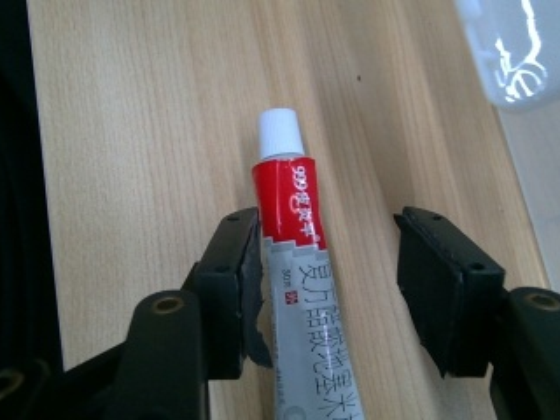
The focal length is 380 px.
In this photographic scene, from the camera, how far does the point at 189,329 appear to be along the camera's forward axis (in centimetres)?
6.2

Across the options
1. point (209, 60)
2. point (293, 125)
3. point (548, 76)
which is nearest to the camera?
point (548, 76)

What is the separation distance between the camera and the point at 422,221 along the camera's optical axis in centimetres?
9.0

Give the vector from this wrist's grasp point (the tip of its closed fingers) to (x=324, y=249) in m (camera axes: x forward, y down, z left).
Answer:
(0.004, 0.005, 0.001)

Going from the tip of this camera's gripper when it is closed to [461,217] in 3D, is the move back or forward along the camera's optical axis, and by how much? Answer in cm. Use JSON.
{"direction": "forward", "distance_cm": 2.5}

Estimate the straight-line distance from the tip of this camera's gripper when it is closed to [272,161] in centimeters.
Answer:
2.7

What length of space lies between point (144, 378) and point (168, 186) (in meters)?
0.091

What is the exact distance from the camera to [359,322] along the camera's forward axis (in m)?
0.129

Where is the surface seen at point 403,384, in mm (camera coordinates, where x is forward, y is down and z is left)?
(125, 59, -42)

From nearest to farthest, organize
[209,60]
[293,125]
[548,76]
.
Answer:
[548,76], [293,125], [209,60]

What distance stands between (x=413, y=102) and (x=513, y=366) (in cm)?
10.7

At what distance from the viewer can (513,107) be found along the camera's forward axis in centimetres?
8.3

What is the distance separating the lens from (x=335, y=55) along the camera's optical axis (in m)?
0.147

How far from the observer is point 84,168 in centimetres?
13.6

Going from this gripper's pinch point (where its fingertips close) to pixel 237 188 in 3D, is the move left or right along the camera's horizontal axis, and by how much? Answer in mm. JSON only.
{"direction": "left", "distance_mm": 29}

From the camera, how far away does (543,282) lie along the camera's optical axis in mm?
134

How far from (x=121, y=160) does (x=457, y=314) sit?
0.118 meters

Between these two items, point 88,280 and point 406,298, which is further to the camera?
point 88,280

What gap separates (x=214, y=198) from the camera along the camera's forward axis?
0.443ft

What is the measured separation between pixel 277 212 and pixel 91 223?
66mm

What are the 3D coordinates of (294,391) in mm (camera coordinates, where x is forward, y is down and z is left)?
(109, 52, -4)

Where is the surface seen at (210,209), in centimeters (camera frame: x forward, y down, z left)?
(13.4, 0.0, 2.4)

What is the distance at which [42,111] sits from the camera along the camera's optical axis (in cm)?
14.0

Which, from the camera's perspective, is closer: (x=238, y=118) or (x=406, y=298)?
(x=406, y=298)

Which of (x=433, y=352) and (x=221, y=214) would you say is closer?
(x=433, y=352)

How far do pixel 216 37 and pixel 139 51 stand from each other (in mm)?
29

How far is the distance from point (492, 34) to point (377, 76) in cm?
6.0
